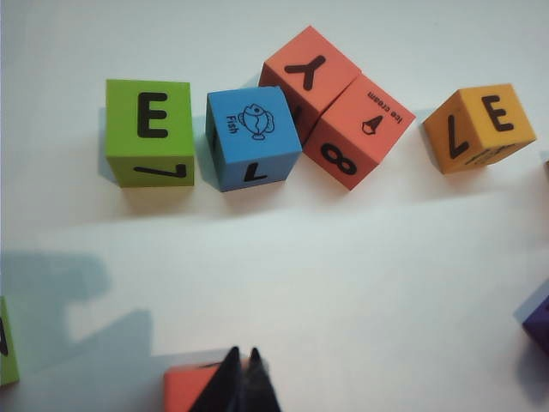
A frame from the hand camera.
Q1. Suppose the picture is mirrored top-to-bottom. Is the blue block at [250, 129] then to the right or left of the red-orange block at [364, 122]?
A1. left

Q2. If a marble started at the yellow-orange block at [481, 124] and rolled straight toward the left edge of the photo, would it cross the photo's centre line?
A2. yes

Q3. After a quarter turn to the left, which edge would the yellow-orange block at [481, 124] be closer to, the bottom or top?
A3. top

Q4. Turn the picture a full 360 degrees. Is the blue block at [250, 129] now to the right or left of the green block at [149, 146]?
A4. right

